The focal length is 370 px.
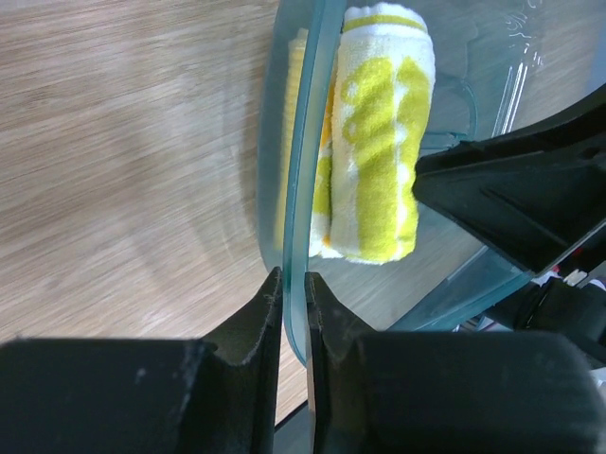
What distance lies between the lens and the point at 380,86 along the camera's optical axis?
0.182 meters

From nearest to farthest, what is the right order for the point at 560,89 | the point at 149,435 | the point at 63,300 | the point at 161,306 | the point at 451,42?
the point at 149,435
the point at 63,300
the point at 161,306
the point at 451,42
the point at 560,89

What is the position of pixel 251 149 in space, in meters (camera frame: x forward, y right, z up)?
(0.208, -0.029, 0.044)

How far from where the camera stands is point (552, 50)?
39.6 centimetres

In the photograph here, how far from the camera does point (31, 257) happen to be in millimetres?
158

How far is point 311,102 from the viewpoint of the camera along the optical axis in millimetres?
130

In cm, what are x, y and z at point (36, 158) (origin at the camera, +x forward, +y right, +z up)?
(14.7, -10.7, 2.8)

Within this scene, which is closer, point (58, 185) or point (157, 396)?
point (157, 396)

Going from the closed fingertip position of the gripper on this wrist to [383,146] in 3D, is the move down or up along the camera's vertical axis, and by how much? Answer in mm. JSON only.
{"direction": "up", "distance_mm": 60}

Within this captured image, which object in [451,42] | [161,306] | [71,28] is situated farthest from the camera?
[451,42]

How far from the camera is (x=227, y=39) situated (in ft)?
0.586

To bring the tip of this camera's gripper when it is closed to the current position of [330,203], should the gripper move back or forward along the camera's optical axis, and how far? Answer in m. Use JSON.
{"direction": "forward", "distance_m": 0.055}

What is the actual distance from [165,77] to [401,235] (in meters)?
0.139

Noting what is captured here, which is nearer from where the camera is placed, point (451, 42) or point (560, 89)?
point (451, 42)

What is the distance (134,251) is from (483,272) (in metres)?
0.395

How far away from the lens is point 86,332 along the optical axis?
185mm

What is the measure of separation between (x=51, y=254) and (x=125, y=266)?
0.107 feet

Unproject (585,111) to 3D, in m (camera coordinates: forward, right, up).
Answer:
(0.187, 0.143, 0.060)

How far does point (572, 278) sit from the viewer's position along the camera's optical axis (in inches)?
7.51

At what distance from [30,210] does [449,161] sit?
0.675 feet

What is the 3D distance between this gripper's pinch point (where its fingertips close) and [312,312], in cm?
5.3

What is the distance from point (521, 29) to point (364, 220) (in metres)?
0.287

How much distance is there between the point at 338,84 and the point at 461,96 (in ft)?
0.596

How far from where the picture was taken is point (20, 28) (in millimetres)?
132

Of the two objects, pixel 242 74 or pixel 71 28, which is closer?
pixel 71 28

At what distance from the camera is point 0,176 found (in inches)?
5.61

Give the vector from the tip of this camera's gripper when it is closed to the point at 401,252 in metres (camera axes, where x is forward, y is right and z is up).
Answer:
(0.052, 0.056, 0.006)
